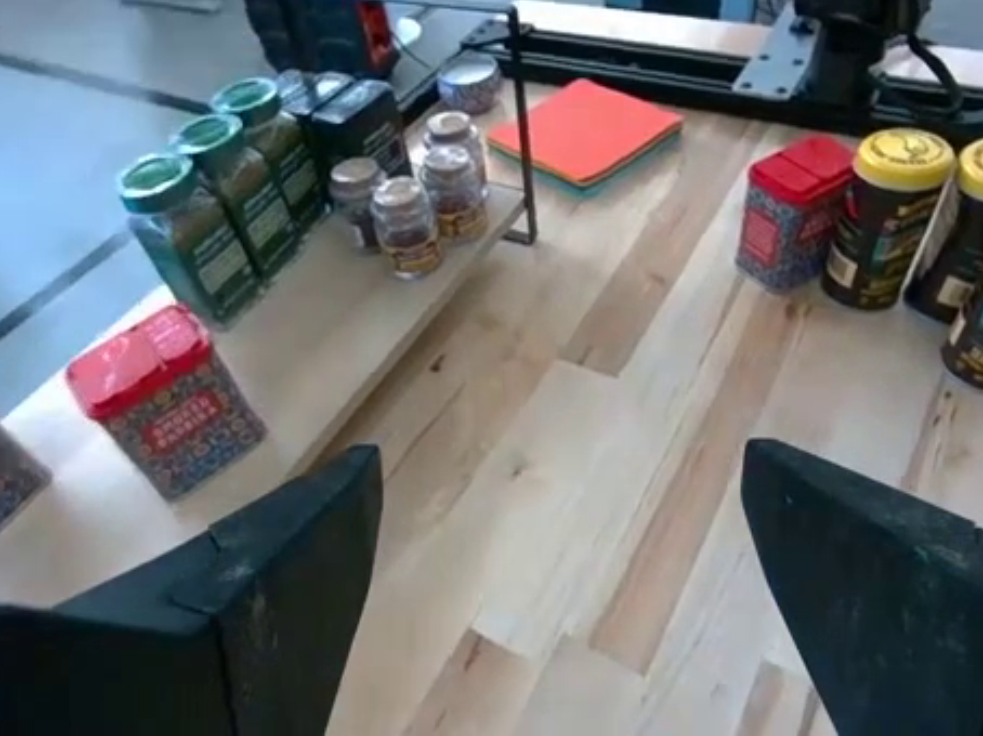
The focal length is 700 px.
In reality, the red boxy tin at pixel (150,382) is 0.060 metres wide.
The span of the red boxy tin at pixel (150,382) along its longest direction is 0.089 metres.
